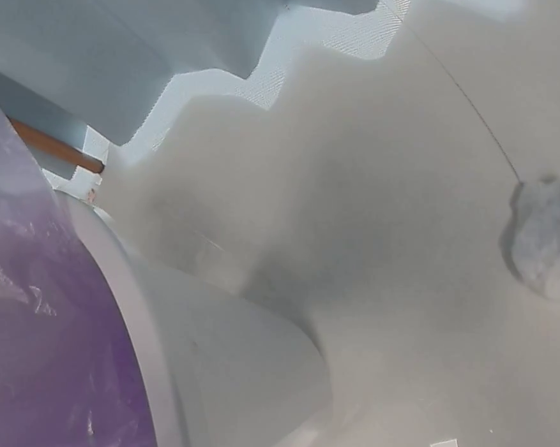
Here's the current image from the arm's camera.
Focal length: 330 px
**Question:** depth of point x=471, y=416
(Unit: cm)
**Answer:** 25.3 cm

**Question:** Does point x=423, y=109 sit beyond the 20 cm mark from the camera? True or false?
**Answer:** True

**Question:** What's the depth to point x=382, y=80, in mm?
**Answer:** 411 mm

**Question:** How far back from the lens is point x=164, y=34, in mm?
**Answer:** 408 mm

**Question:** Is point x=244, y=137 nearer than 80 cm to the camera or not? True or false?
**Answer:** True

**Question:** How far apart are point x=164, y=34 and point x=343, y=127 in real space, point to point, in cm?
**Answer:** 25.4 cm

